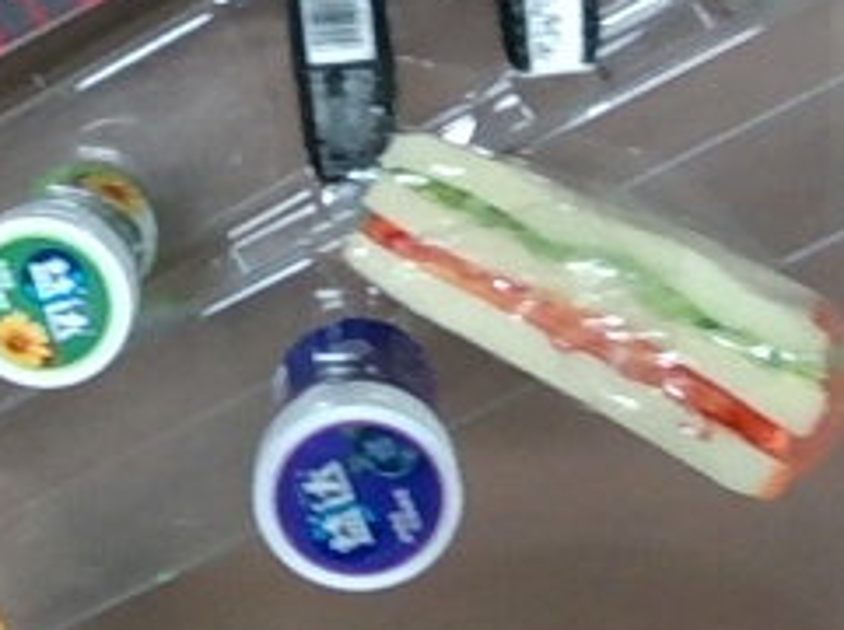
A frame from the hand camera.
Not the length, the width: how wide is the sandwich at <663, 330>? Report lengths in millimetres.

51 millimetres

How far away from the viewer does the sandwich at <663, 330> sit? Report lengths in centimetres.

34.5 centimetres

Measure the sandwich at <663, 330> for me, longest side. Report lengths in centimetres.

14.8 centimetres

